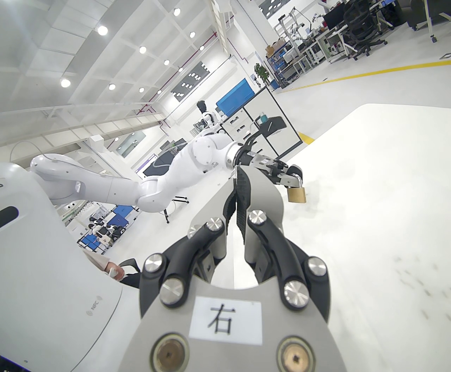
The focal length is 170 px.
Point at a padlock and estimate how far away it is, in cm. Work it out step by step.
Pixel: (297, 195)
Opposite edges: (288, 196), (305, 195)
Size in the image = sqrt((305 - 288)**2 + (196 - 195)**2) = 17 px
Actual size ~ 3.9 cm
Depth = focal length * actual size / size in the image = 170 * 3.9 / 17 = 39.0 cm
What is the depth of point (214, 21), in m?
5.346
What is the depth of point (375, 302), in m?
0.195
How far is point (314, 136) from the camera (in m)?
2.346
